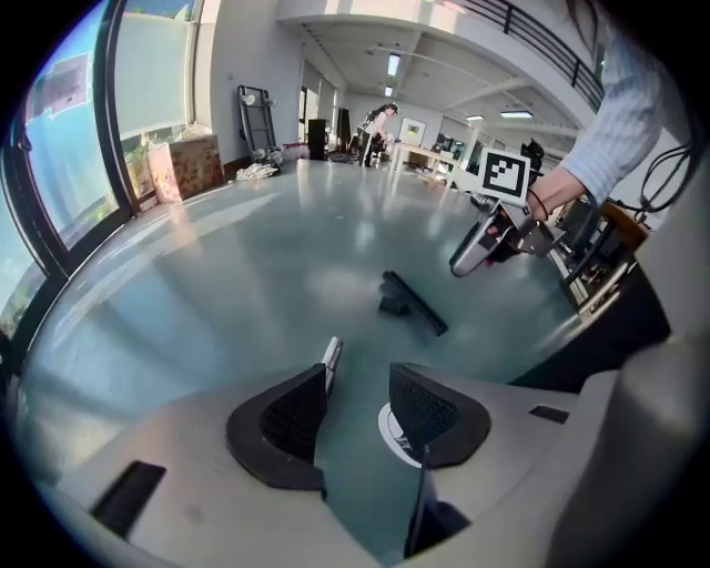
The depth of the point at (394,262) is 66.7 centimeters.
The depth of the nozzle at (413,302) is 46.8 centimeters.
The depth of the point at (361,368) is 37.1 centimeters.
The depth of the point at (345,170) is 189.0 centimeters.
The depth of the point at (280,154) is 182.7 centimeters.
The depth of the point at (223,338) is 35.4 centimeters.
